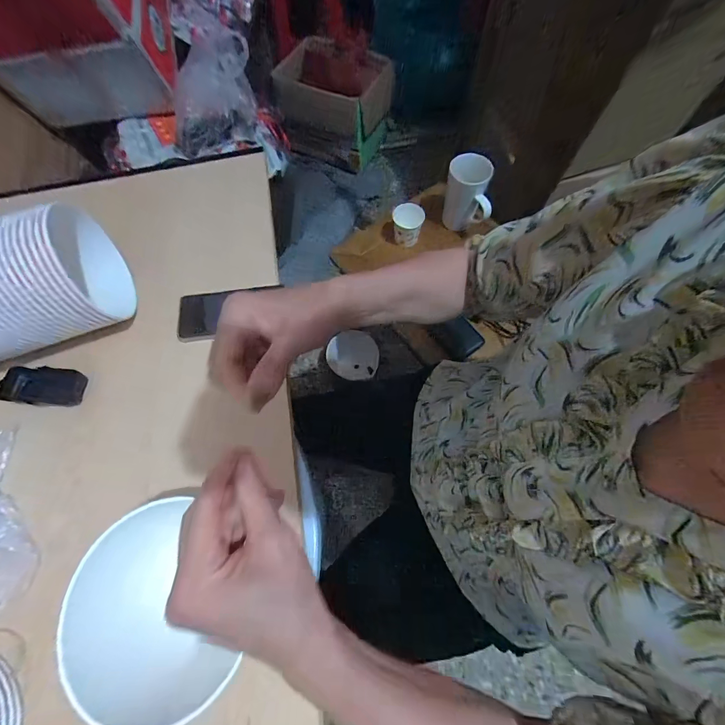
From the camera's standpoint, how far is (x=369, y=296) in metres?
0.32

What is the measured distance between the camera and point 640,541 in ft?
0.68

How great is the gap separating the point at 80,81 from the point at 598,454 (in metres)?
1.36

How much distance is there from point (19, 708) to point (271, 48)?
186.6 cm

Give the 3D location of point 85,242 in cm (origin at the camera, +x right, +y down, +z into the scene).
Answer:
(-40.0, -17.3, 49.6)

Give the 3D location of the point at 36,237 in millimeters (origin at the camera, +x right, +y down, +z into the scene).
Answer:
(-424, -162, 445)

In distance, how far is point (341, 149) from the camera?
1494 millimetres

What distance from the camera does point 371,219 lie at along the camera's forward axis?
5.105 ft

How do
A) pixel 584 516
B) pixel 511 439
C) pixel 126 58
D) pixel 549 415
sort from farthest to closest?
pixel 126 58
pixel 511 439
pixel 549 415
pixel 584 516

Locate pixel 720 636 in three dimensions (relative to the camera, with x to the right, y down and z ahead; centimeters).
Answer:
(17.5, 13.4, 16.7)

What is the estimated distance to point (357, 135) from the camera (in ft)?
4.60

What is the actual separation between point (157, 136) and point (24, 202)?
1.490ft

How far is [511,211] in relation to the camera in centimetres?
79.3

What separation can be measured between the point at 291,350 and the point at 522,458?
218mm

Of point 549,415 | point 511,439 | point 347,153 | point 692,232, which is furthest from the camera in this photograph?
point 347,153

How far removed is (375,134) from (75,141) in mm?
1084

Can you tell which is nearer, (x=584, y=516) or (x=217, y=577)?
(x=217, y=577)

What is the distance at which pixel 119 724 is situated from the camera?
25.6 centimetres

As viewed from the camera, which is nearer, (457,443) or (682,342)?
(682,342)

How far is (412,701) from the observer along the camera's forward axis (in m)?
0.23

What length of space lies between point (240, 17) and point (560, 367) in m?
1.45

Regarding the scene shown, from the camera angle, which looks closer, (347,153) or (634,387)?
(634,387)

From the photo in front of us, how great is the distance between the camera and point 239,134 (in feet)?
3.01
